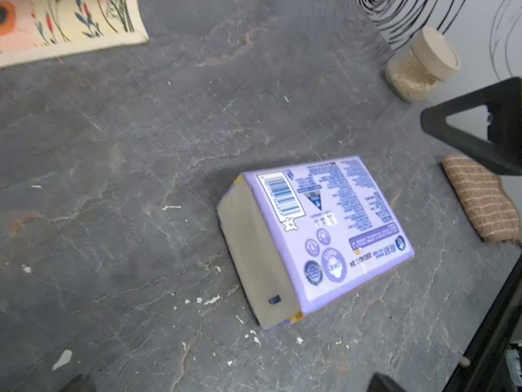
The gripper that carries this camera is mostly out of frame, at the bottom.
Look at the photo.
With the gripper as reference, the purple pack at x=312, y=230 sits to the right.
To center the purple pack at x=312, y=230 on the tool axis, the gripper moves 55 mm right and 22 mm down.
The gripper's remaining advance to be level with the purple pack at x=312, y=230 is 125 mm.
